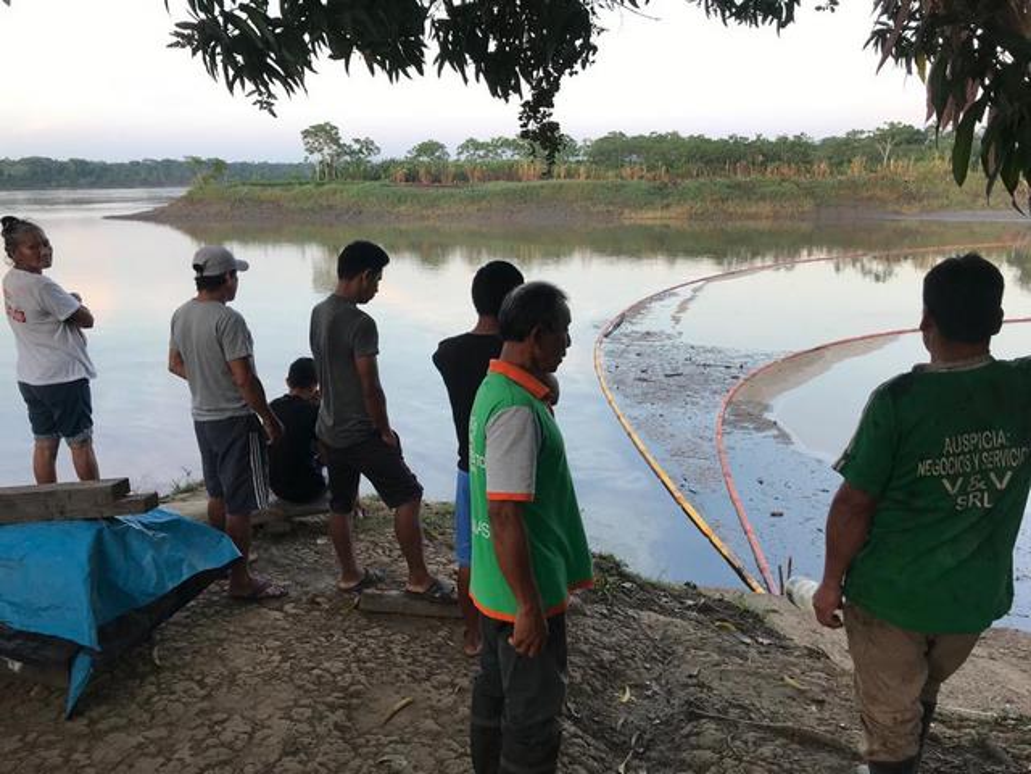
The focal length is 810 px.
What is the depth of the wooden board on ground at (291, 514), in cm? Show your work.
Opposite edges: (254, 515), (327, 503)
Physical size ≈ 34.9 cm
Size in pixels = √((327 - 254)² + (515 - 503)²) = 74 px
Depth = focal length × physical size / size in pixels = 810 × 34.9 / 74 = 382.0 cm
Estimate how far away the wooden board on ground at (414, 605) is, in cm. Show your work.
Opposite edges: (356, 599), (458, 607)
Physical size ≈ 39.2 cm
Size in pixels = √((458 - 356)² + (607 - 599)²) = 102 px
Depth = focal length × physical size / size in pixels = 810 × 39.2 / 102 = 311.3 cm
